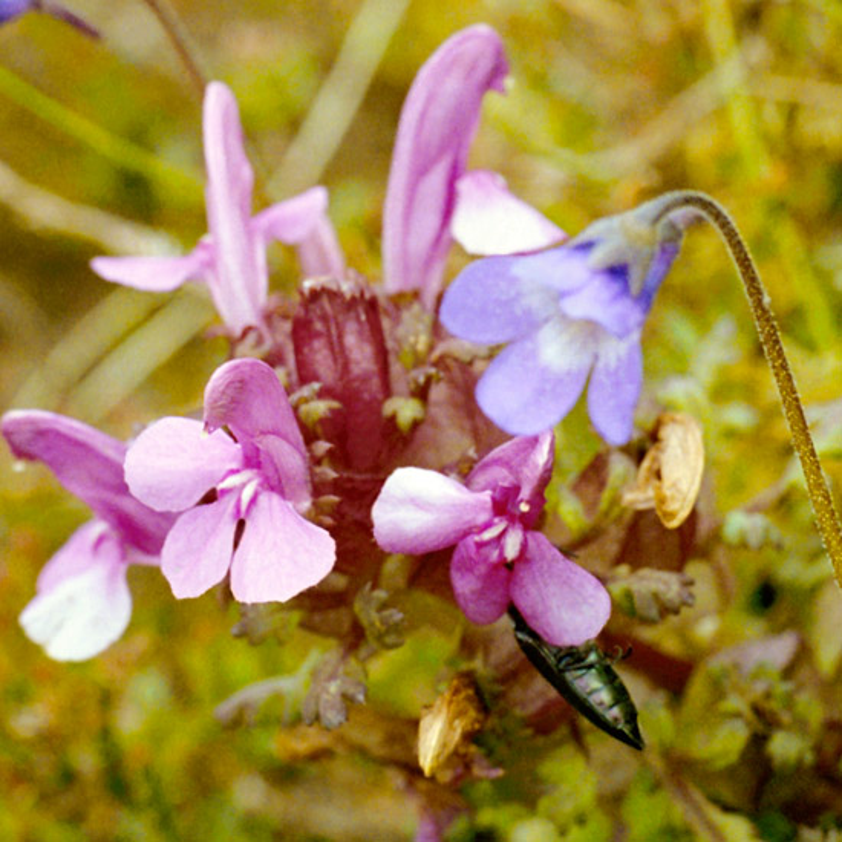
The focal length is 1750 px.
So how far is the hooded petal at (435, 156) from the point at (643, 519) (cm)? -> 2.1
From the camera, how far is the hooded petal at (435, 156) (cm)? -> 8.8
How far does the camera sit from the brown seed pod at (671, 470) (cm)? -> 8.1
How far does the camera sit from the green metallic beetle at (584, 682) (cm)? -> 7.3
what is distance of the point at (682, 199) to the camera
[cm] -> 7.1
